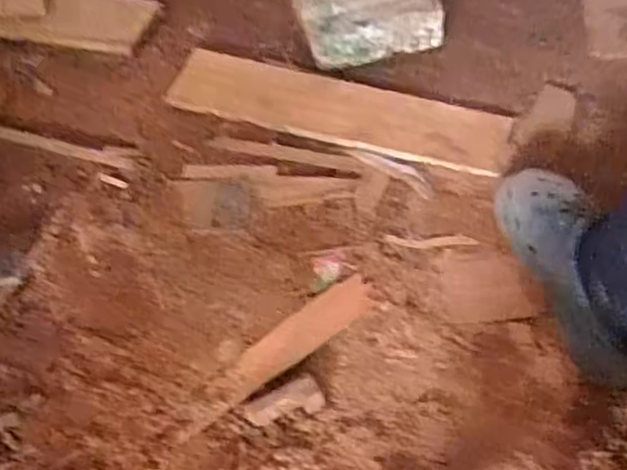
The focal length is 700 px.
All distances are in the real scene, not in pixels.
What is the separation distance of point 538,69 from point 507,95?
5.1cm

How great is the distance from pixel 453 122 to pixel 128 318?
441 millimetres

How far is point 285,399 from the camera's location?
659mm

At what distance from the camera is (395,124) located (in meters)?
0.863

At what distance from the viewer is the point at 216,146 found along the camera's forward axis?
87.1 centimetres

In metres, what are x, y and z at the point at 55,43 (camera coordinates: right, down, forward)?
(-0.327, -0.237, 1.003)

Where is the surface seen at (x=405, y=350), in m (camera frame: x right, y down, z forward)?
(0.093, 0.118, 0.694)

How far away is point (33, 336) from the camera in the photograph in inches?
28.99

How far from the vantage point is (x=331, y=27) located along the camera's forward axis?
0.930 meters

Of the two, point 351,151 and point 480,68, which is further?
point 480,68

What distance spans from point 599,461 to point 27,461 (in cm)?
52.9

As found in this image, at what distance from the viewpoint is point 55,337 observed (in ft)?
2.401

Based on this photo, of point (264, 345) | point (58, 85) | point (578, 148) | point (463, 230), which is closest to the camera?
point (264, 345)

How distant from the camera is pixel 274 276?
0.762 m

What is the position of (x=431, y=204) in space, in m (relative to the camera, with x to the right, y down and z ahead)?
(0.135, -0.032, 0.799)

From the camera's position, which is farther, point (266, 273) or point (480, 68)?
point (480, 68)

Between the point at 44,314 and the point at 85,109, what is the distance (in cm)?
29.0

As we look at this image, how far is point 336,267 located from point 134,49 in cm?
41.5

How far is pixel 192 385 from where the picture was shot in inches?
26.79

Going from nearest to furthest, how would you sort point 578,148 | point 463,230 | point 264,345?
point 264,345 → point 463,230 → point 578,148

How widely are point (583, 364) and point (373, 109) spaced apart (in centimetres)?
39.7

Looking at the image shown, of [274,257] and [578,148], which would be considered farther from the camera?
[578,148]

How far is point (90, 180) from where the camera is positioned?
0.868 m
